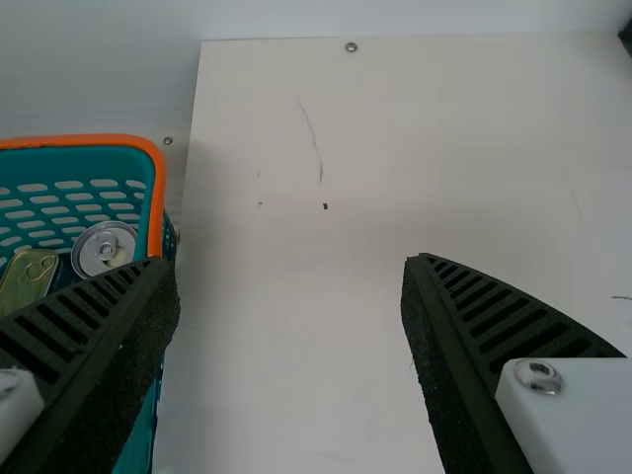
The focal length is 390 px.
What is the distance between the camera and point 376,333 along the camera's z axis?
0.977 ft

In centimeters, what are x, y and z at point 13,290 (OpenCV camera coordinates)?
(-32.1, 6.3, 40.4)

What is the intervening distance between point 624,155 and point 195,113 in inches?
16.90

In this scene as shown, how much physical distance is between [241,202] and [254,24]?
0.217m

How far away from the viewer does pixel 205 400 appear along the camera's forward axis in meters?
0.276

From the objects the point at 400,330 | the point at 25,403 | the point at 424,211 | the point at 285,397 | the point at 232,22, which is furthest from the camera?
the point at 232,22

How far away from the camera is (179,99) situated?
508 mm

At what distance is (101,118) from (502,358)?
59.3 centimetres

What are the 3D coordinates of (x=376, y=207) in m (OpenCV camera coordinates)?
(0.054, -0.021, 0.346)

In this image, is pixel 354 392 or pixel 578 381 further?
pixel 354 392

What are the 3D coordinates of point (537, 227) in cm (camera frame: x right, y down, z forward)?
(19.6, -0.3, 33.9)

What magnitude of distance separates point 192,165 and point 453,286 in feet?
1.042

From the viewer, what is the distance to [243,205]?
0.346 meters

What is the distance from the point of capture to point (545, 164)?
14.50 inches

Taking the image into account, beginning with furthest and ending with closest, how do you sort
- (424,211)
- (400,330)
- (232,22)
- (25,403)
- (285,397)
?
(232,22), (424,211), (400,330), (285,397), (25,403)

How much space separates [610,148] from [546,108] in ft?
0.238

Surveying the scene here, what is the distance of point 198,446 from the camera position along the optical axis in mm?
263

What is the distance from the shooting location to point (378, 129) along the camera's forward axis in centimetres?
38.5

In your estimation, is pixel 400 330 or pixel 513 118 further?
pixel 513 118

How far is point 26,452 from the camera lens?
6.0 cm

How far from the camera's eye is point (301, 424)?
0.885ft

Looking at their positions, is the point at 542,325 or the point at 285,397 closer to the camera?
the point at 542,325

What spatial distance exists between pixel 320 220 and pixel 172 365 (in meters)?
0.165
